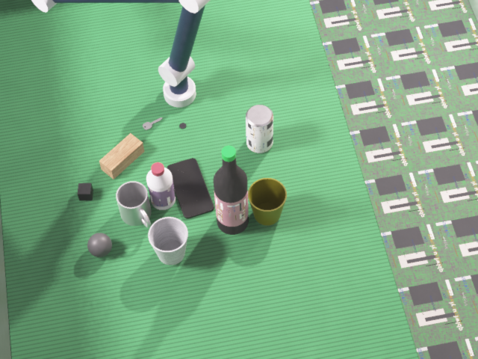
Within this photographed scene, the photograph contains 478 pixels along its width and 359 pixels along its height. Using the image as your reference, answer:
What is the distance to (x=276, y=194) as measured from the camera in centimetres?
227.9

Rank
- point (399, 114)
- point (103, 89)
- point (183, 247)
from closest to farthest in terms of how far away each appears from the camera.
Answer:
point (183, 247), point (103, 89), point (399, 114)

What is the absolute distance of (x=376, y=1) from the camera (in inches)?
140.52

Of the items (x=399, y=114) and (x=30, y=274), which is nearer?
(x=30, y=274)

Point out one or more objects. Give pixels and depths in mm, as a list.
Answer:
- can (259, 129): 2302 mm
- mug (134, 203): 2324 mm

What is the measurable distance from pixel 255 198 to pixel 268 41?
51.2cm

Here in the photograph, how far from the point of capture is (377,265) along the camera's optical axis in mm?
2227

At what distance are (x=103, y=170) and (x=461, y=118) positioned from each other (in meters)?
1.433

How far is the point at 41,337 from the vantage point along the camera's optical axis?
2153 millimetres

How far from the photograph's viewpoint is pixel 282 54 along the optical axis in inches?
100.76

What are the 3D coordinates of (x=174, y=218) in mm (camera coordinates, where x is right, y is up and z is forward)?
(-147, -89, 2199)

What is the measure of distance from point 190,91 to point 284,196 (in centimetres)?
41.4

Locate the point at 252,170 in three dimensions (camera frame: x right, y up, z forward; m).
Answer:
(0.032, 0.021, 2.370)

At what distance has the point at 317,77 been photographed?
2.516m

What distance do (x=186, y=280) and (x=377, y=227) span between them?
0.468 meters

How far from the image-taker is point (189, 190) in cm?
233.6

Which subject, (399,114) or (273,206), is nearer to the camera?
(273,206)

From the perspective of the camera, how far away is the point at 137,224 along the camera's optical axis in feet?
7.520
